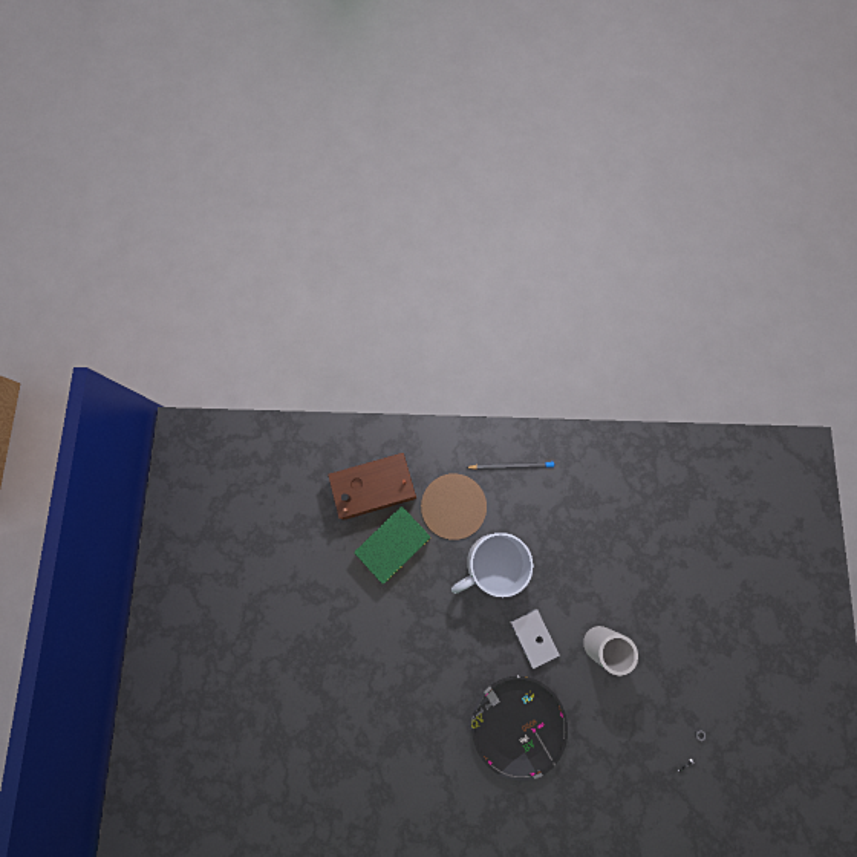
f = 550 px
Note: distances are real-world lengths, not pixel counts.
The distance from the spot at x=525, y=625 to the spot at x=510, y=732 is 154 mm.
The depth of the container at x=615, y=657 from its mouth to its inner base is 77 mm.
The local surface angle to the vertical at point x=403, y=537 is 90 degrees.
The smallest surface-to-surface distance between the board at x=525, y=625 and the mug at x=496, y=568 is 43 mm.
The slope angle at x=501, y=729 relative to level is 0 degrees.
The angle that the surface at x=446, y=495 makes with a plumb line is 90 degrees.
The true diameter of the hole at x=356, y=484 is 19 mm.
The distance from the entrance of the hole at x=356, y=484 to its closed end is 8 mm.
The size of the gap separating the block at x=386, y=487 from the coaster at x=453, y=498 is 8 mm.
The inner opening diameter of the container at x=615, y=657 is 44 mm.
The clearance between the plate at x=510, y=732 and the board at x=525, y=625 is 13 mm.
